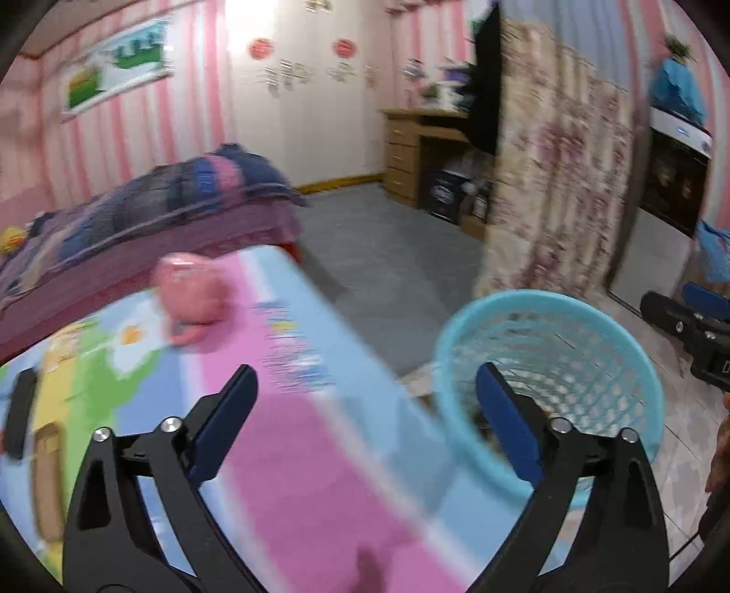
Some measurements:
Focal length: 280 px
**Could you check if the spot at pixel (217, 152) is closer to the camera than 5 ft?**
Nope

**how far is it the spot at pixel (217, 152) to the spot at pixel (275, 257)
Answer in feet. Digits only.**
7.3

**Roughly how much farther back than the spot at pixel (554, 91) is the spot at pixel (303, 127) (feet)? Digits only.**
5.5

